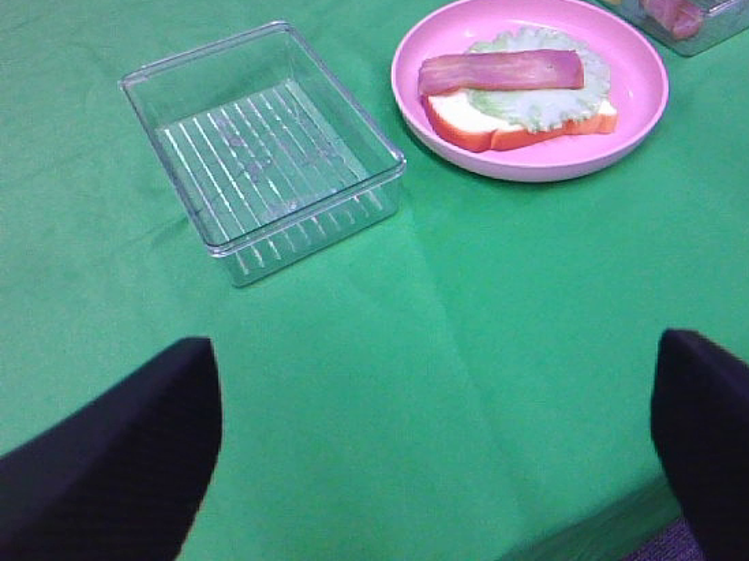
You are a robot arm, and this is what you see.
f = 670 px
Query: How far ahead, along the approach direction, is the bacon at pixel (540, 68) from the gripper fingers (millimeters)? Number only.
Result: 415
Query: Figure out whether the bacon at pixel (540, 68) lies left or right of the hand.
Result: right
